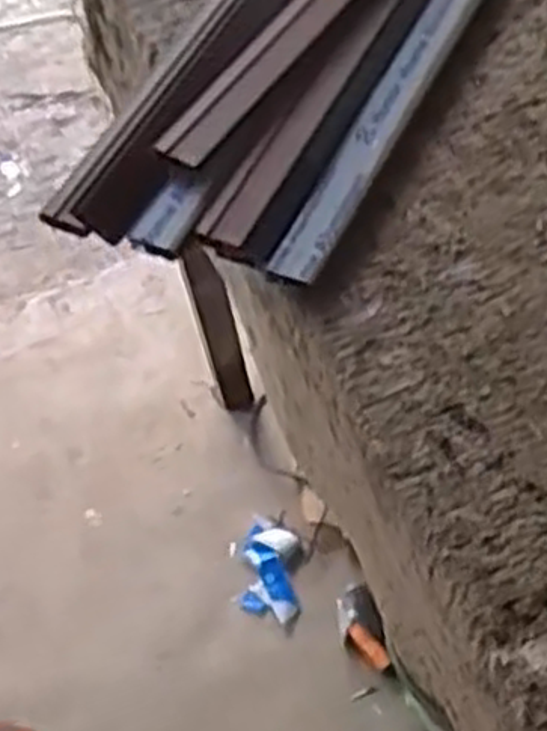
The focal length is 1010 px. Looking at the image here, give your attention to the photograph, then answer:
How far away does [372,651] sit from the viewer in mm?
1425

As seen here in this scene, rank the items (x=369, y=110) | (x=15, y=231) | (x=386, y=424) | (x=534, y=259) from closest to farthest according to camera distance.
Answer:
1. (x=386, y=424)
2. (x=534, y=259)
3. (x=369, y=110)
4. (x=15, y=231)

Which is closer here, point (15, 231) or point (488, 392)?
point (488, 392)

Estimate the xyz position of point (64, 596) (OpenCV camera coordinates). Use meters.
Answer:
(-0.305, 0.338, 1.492)

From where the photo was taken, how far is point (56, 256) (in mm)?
2133

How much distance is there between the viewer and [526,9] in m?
0.91

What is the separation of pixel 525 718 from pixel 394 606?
0.26 m

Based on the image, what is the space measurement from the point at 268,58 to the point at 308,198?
0.444 ft

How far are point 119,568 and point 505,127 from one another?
0.95 meters

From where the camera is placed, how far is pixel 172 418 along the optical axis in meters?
1.72

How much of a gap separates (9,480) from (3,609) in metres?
0.26

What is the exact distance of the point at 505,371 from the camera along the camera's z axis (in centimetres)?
70.2

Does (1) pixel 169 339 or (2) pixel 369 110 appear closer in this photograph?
(2) pixel 369 110

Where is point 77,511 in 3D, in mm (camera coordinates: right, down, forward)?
(-305, 232, 1619)

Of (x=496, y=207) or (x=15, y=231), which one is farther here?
(x=15, y=231)

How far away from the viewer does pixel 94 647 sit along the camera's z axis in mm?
1452

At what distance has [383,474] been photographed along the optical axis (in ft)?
2.21

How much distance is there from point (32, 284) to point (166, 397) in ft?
1.39

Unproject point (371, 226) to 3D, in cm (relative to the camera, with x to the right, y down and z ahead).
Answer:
(7.5, -10.3, 78.6)

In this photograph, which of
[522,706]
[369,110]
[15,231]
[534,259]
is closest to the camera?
[522,706]

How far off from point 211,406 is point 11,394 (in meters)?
0.34

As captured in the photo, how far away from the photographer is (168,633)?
4.836 ft

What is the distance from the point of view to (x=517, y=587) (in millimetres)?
606
